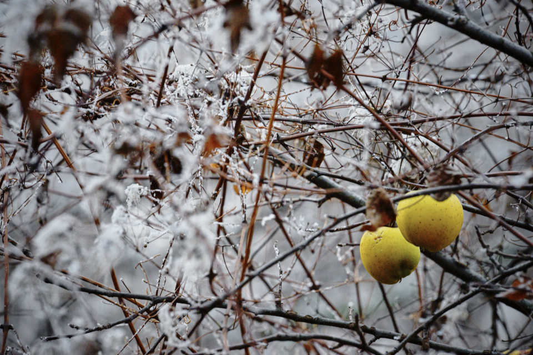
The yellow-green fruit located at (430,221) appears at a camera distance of 0.429 m.
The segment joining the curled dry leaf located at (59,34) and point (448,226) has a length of 0.400 m.
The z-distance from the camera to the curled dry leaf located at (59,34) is 0.300 m.
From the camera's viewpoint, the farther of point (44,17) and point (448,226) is point (448,226).
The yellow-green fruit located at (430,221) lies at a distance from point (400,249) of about 0.062 m.
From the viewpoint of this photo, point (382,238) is 0.478 m away.
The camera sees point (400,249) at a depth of 0.476 m.
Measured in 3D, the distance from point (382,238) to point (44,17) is 0.393 m.
